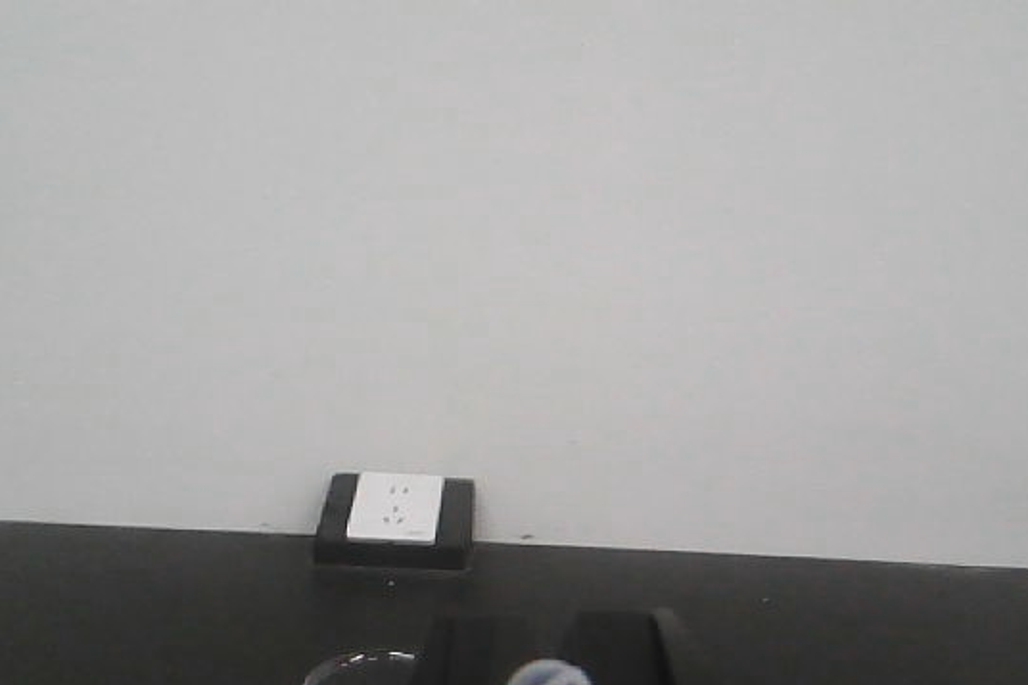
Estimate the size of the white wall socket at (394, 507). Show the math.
True size ≈ 8.6 cm
Opposite edges: (351, 506), (439, 510)
Apparent size = √((439 - 351)² + (510 - 506)²) = 88 px
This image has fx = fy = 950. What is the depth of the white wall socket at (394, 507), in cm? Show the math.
Distance from the camera = focal length × true size / apparent size = 950 × 8.6 / 88 = 92.8 cm
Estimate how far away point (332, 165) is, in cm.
90.0
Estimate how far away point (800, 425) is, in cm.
95.3
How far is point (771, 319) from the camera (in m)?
0.929
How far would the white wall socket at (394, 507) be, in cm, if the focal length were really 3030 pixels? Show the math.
Distance from the camera = focal length × true size / apparent size = 3030 × 8.6 / 88 = 296.1 cm
